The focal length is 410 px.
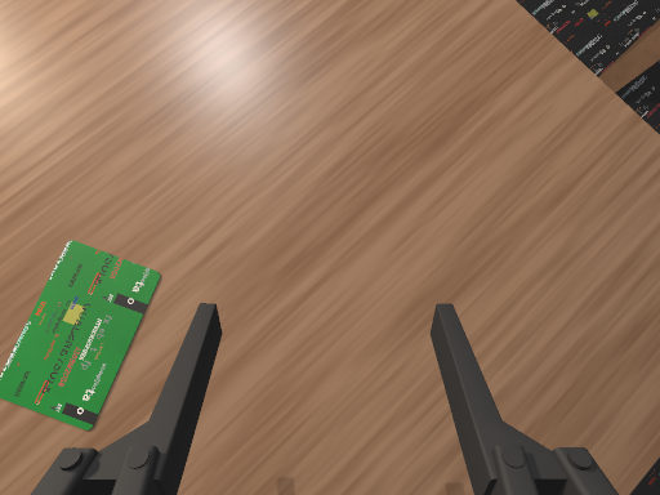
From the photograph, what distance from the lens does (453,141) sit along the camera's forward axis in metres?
0.249

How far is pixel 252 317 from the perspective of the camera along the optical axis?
0.224 meters

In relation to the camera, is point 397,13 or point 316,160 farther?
point 397,13

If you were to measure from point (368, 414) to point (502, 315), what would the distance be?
0.093 m

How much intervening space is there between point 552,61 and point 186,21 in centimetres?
23.2

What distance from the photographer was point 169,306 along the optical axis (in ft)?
0.728

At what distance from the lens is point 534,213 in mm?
244

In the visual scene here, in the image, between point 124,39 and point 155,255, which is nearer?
point 155,255

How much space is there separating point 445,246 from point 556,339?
0.263ft

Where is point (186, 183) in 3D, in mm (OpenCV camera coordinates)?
(-82, -36, 235)

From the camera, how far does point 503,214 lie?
0.797ft

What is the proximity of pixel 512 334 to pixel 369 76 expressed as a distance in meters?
0.174

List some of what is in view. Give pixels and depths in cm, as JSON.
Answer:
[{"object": "card", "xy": [77, 335], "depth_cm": 21.6}]

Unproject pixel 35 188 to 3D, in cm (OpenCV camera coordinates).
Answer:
(-16.4, -3.3, 22.9)

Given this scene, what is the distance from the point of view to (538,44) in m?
0.265

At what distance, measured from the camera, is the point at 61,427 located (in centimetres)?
20.8

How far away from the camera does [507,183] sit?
0.247 metres

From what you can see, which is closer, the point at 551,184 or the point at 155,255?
the point at 155,255
